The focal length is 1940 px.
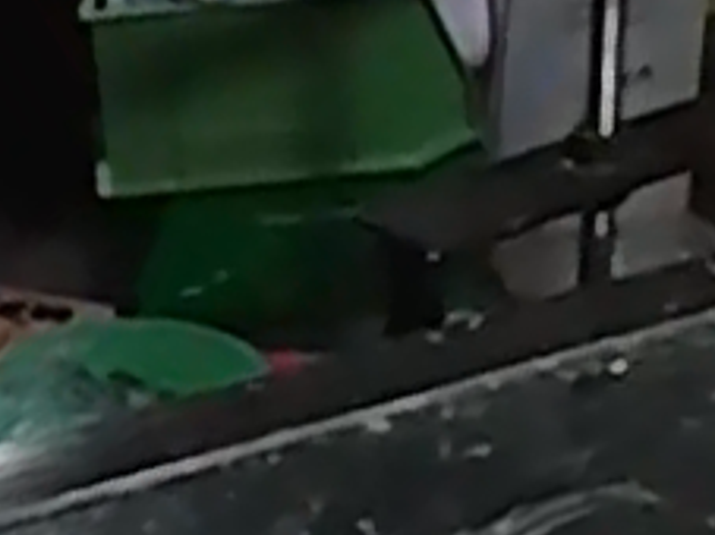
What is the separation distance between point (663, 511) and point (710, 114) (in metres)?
0.200

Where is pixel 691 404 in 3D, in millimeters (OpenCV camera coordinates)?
(84, 35, 489)

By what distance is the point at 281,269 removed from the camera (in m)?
0.876

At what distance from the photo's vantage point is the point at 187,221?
0.857 metres

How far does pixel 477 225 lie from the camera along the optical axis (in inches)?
21.97

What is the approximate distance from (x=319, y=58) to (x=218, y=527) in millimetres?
415

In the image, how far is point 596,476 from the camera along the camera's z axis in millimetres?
461

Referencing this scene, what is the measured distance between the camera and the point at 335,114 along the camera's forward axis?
846 millimetres

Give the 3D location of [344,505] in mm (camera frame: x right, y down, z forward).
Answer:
(-3, 56, 452)

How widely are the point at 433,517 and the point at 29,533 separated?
0.305 ft

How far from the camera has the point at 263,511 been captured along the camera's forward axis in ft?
1.476

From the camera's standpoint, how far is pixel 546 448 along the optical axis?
18.64 inches

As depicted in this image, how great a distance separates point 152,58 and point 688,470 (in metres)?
0.413

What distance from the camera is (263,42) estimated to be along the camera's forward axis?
82.7cm

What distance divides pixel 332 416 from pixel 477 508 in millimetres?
53

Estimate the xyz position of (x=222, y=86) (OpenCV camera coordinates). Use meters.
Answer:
(-0.058, -0.077, 0.829)

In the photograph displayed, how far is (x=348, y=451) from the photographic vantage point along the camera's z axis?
47.4cm
